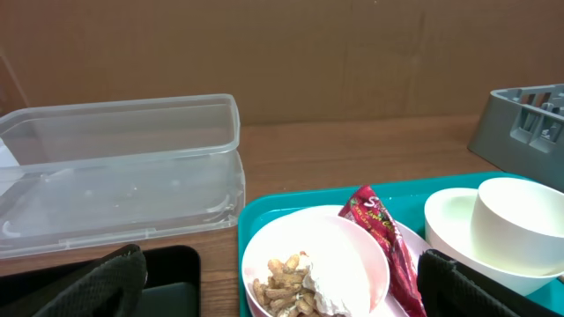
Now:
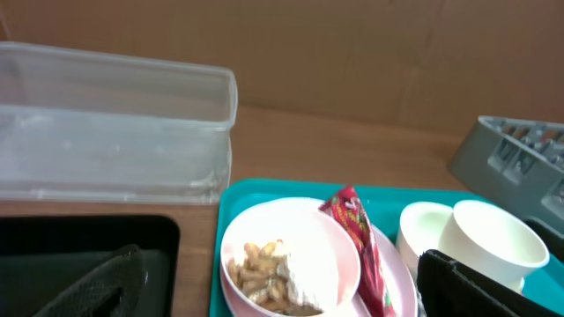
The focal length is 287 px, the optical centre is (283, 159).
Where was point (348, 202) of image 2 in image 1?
[367, 202]
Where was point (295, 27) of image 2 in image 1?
[286, 41]
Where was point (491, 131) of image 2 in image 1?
[507, 103]
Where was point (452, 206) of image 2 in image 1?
[477, 187]
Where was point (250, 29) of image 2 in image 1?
[243, 52]
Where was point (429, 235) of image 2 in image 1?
[459, 222]
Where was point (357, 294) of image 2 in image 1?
[391, 296]
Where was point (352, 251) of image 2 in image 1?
[378, 251]
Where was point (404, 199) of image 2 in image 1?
[428, 189]
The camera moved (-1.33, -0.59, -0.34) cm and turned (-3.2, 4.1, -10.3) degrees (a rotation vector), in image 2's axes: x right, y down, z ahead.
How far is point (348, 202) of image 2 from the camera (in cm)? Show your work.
Same point in image 1: (367, 202)
Lens distortion: small
With the camera's turn undone = (367, 202) rotated by (3.2, -4.1, 10.3) degrees = (337, 197)
Shift in x = 337 - 348 = -11 px
Pixels from centre = 337 - 283 = 54 px
Depth = (focal length × move right - pixels from centre × move ahead) / shift = (287 × (-1.33) - 54 × (-0.34)) / (-11) = (-381.71 - (-18.36)) / (-11) = -363.35 / (-11) = 33.0 cm
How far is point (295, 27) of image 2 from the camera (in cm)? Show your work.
Same point in image 1: (286, 41)
Lens distortion: small
With the camera's turn undone = (286, 41) rotated by (3.2, -4.1, 10.3) degrees = (288, 23)
Shift in x = 288 - 295 = -7 px, too small to triangulate
Depth ≈ 53.3 cm
